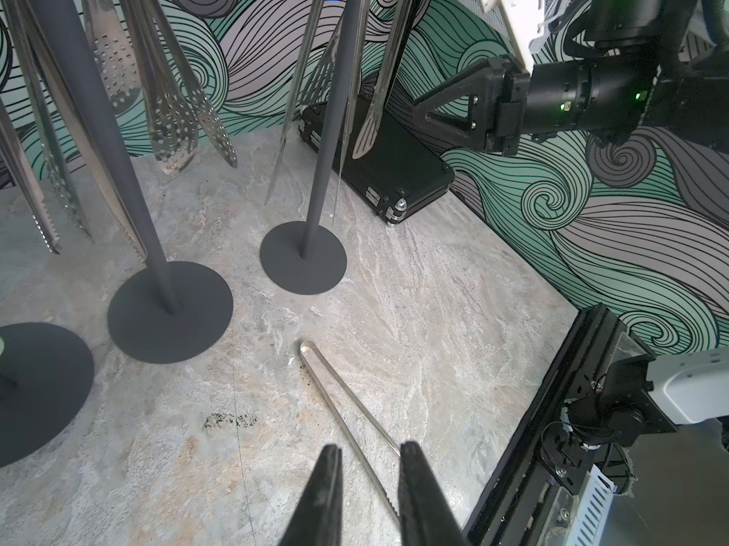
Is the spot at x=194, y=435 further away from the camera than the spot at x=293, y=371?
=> nope
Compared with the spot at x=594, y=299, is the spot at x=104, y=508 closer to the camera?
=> yep
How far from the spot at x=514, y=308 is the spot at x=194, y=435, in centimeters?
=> My estimate is 55.3 cm.
